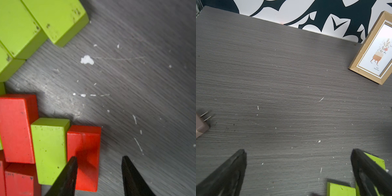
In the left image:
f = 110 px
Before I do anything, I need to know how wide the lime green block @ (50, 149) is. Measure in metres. 0.029
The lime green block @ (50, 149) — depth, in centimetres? 9.6
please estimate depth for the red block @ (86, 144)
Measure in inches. 3.7
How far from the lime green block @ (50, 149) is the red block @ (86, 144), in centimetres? 3.2
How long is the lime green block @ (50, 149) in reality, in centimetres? 6.2
